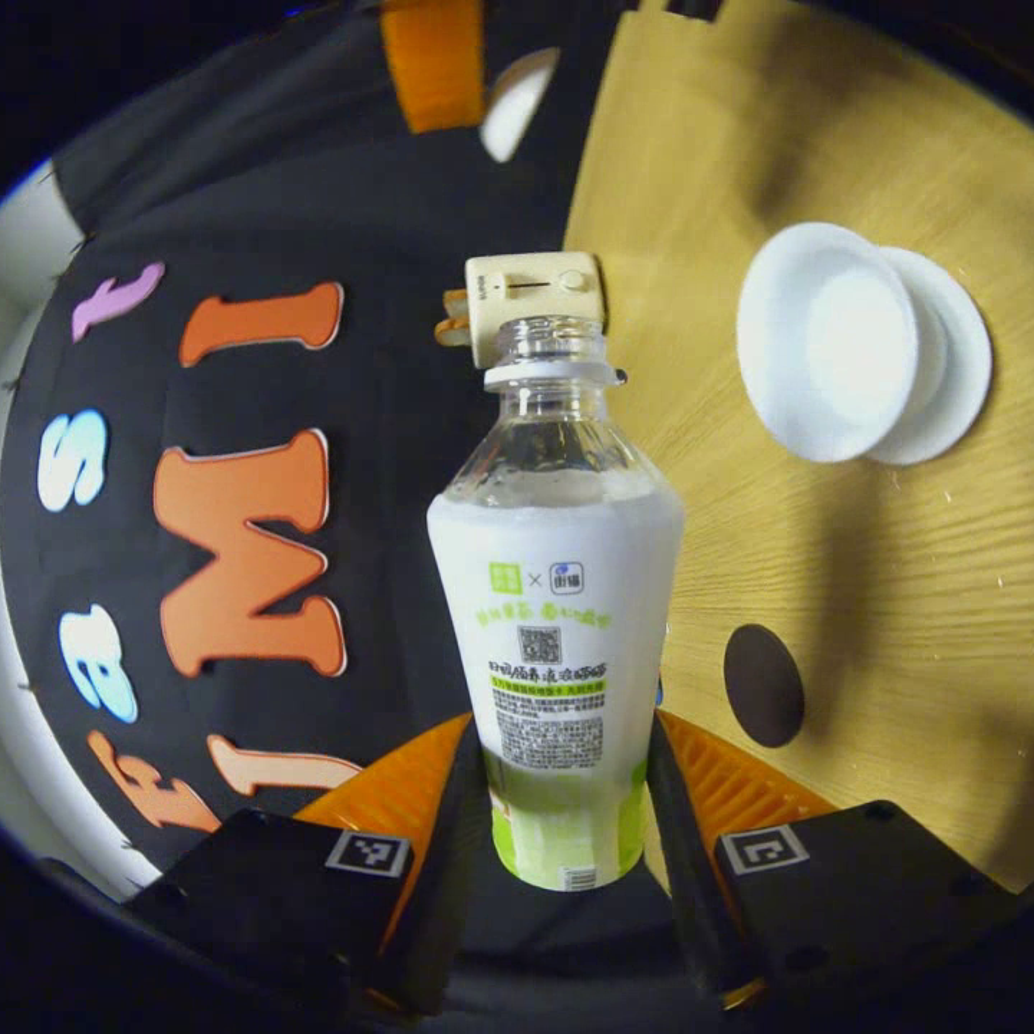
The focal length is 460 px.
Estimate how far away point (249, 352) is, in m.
0.527
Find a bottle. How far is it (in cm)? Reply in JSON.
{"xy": [560, 511], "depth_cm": 8.2}
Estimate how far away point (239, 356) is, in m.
0.526
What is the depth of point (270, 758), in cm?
46.7
